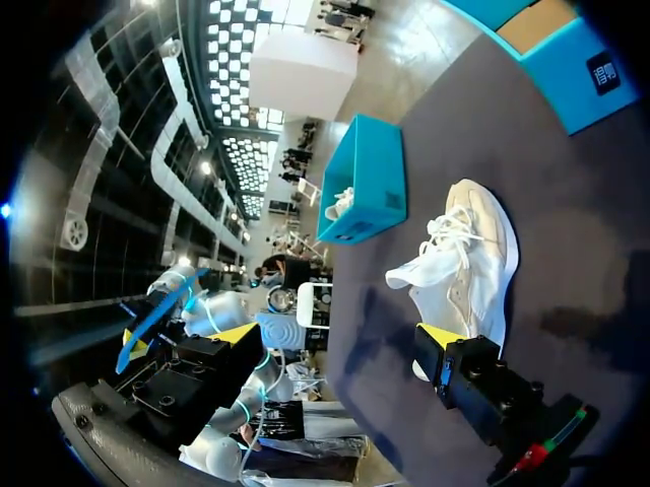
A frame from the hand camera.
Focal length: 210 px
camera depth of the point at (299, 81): 3880 millimeters.
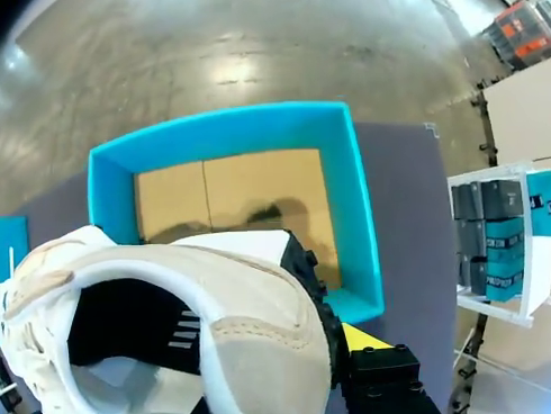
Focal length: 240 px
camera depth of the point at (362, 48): 1399 millimeters.
